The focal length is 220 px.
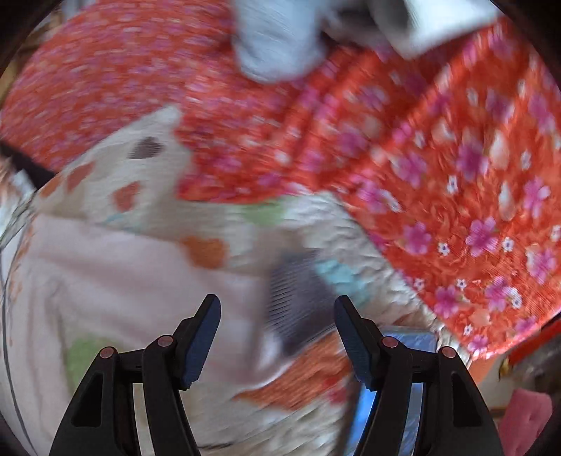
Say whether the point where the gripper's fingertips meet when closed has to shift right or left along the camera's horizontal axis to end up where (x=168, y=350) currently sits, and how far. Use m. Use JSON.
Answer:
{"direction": "left", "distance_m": 0.041}

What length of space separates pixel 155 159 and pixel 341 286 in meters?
0.330

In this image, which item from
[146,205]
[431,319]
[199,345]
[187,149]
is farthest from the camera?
[187,149]

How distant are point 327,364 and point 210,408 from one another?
0.346ft

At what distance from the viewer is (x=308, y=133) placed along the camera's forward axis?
221 mm

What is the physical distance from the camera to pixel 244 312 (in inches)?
7.24

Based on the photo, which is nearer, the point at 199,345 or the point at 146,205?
the point at 199,345

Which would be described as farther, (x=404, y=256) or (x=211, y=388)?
(x=404, y=256)

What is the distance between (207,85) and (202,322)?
0.419 meters

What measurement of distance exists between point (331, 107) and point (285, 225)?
0.466 ft

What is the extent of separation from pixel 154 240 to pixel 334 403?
0.814 ft

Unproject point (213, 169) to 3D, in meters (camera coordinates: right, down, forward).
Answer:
(-0.083, -0.093, 0.263)

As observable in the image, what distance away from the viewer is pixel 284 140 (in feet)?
0.781

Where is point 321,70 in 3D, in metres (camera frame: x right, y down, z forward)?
(0.052, -0.201, 0.192)

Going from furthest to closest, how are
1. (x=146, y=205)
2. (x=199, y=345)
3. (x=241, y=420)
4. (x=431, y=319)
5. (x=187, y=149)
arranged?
(x=187, y=149) > (x=146, y=205) > (x=431, y=319) > (x=241, y=420) > (x=199, y=345)

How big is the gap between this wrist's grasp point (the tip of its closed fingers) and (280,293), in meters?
0.065

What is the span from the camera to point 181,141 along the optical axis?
0.314m

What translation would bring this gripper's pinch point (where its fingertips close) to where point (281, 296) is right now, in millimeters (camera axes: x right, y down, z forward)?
(3, 14, 62)

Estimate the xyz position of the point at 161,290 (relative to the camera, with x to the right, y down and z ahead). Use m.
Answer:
(-0.119, 0.051, 0.194)

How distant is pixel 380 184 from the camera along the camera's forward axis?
7.00 inches

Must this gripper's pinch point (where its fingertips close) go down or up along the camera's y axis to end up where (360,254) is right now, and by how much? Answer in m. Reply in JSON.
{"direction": "up", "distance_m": 0.023}

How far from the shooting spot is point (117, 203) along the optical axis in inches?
9.74

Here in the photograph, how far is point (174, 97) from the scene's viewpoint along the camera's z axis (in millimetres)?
393

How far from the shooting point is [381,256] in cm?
20.3

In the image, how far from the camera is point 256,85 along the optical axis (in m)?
0.282

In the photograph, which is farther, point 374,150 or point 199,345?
point 374,150

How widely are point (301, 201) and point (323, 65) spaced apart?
17.4 centimetres
